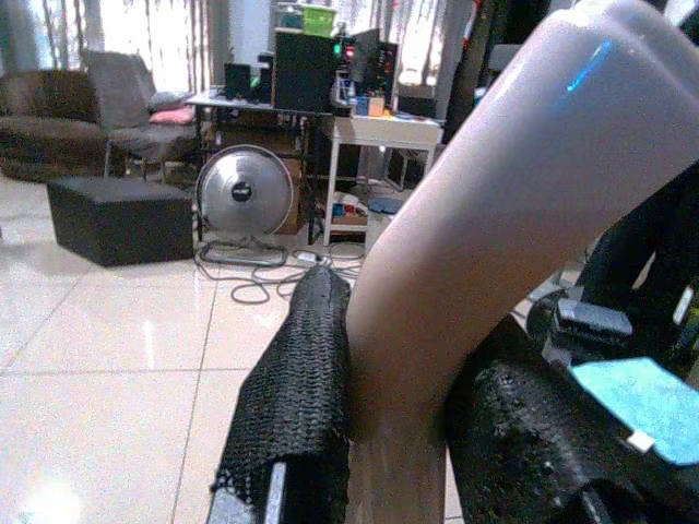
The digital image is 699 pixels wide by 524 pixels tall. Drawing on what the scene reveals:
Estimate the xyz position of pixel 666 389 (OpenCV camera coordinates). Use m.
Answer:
(0.570, 0.235, 0.798)

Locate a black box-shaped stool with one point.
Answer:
(110, 219)

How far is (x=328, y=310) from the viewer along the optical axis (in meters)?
0.076

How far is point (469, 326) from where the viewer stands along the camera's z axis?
0.063 metres

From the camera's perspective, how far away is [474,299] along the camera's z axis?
6.2cm

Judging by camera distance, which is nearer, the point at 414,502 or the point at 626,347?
the point at 414,502

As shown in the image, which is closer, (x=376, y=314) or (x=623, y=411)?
(x=376, y=314)

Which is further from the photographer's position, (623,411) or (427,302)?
(623,411)

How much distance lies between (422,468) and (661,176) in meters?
0.064

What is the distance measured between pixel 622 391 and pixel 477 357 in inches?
34.73

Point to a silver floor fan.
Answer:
(241,197)

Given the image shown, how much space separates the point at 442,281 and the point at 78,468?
111.1 centimetres

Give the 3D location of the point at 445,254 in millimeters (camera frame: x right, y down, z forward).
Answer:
(13, -1, 61)

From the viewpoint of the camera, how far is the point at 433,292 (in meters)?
0.062

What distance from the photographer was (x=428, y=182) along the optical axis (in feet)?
0.219

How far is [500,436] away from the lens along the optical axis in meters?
0.058

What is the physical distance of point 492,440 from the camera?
0.196ft

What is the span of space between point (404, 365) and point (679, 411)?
35.80 inches

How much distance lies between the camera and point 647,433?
69.5 centimetres
